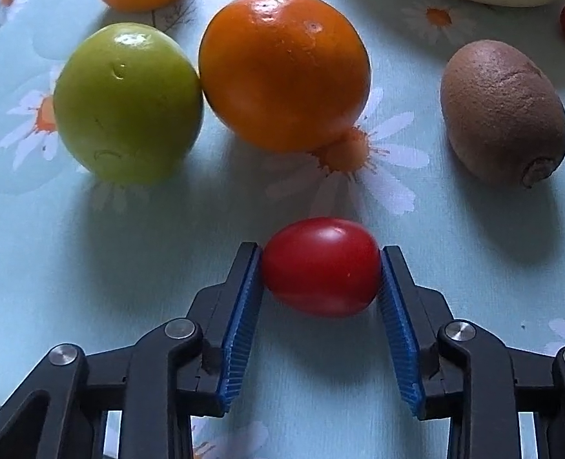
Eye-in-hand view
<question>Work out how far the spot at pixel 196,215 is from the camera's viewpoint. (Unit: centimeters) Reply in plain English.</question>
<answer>From where the picture was taken, the spot at pixel 196,215 is about 14.0cm away.</answer>
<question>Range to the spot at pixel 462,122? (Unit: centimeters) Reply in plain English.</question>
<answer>The estimated depth of the spot at pixel 462,122 from the camera is 12.7cm.</answer>
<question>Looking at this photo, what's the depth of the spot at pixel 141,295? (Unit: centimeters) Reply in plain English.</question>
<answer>Seen from the camera, the spot at pixel 141,295 lies at a depth of 13.0cm.</answer>
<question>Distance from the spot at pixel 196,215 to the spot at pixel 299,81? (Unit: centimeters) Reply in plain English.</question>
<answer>Measured point to point, the spot at pixel 299,81 and the spot at pixel 196,215 are 6.0cm apart.</answer>
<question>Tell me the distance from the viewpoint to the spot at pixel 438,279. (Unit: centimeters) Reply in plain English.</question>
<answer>The distance between the lens and the spot at pixel 438,279 is 12.8cm.</answer>
